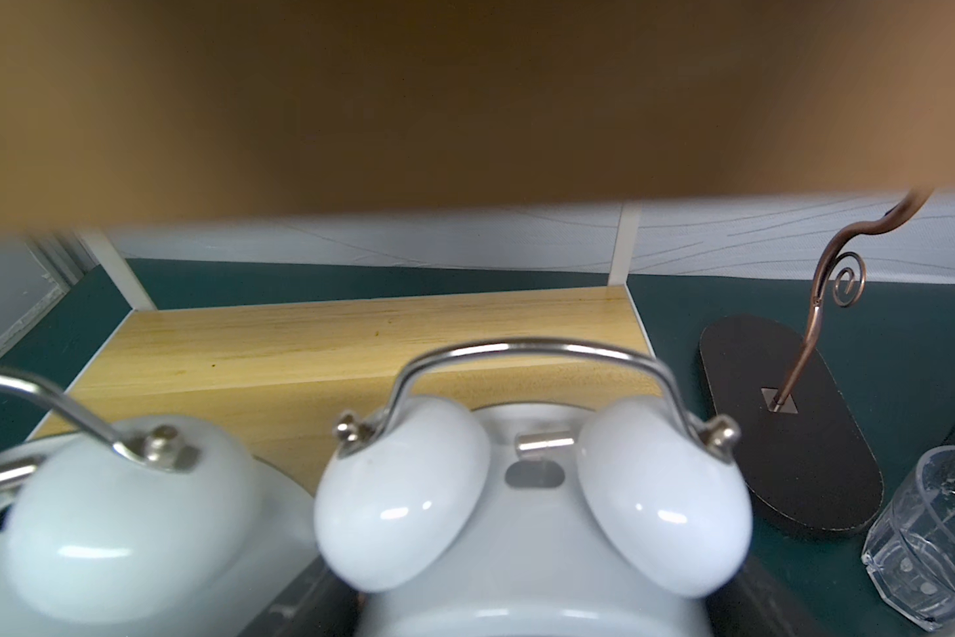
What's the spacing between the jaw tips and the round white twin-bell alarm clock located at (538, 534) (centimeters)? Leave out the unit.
2.3
